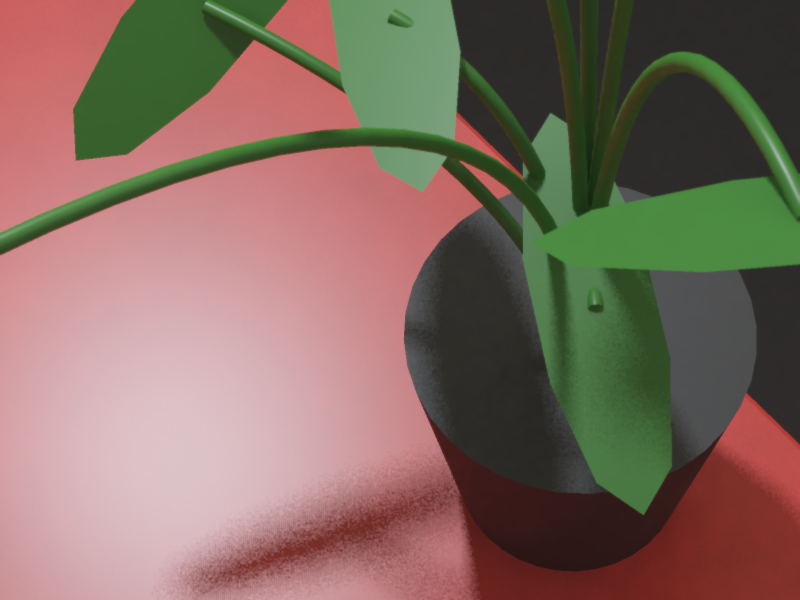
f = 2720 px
### Which object lies further away from the lens, the point at (x=464, y=34) or the point at (x=291, y=237)?
the point at (x=464, y=34)

### Estimate the distance between the camera and the point at (x=346, y=347). Measure in centimetres.
~82.0 centimeters

### So how far away from us is the point at (x=537, y=363) in this picture? Measure in centimetres.
~72.1 centimeters

### Need depth of the point at (x=509, y=531) from the camera. Measure in centimetres.
~75.9 centimeters

